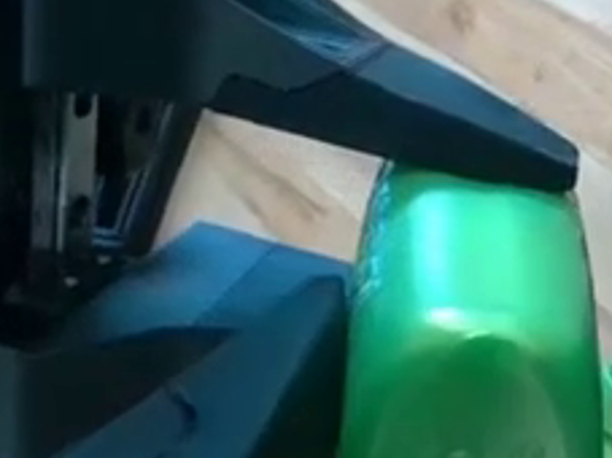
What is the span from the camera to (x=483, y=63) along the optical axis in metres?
0.363

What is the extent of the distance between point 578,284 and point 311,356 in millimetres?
34

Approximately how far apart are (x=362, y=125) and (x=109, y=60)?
0.120 ft

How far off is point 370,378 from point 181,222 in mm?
484

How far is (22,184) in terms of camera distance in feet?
0.493

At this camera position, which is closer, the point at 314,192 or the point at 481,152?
the point at 481,152

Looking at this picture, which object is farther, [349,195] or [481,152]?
[349,195]

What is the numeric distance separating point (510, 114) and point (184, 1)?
1.94 inches

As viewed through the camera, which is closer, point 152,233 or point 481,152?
point 481,152

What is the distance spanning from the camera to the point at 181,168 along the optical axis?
1.870 ft

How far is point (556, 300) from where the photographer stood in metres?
0.090

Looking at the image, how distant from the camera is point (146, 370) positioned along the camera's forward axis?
0.471ft

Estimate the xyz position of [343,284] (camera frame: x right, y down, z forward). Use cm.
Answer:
(0.5, 0.6, 10.5)

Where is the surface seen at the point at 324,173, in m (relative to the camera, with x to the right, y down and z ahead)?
(0.011, -0.029, 0.449)

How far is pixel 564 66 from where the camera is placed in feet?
1.074

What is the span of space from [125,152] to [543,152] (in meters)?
0.081

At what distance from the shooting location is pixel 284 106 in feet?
0.413

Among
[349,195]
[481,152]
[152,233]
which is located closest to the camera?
[481,152]

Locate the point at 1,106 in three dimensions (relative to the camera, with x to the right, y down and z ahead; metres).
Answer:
(-0.046, -0.019, 0.142)

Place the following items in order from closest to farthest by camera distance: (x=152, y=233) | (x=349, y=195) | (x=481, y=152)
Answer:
(x=481, y=152)
(x=349, y=195)
(x=152, y=233)

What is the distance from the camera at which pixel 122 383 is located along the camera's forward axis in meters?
0.143

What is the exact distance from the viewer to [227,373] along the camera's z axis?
8.1 cm

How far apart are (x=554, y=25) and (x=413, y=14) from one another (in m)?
0.086
